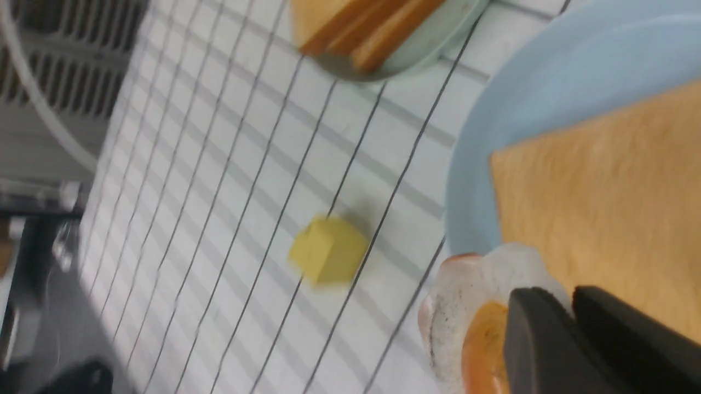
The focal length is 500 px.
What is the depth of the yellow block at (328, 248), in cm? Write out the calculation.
Physical size ≈ 5.0 cm
Endpoints: (312, 283), (343, 220)
Apparent size = √((343 − 312)² + (283 − 220)²) = 70 px
Distance = focal length × physical size ÷ apparent size = 500 × 5.0 ÷ 70 = 35.7 cm
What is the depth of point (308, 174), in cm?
38.9
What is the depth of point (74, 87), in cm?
73.1
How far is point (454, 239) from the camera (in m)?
0.289
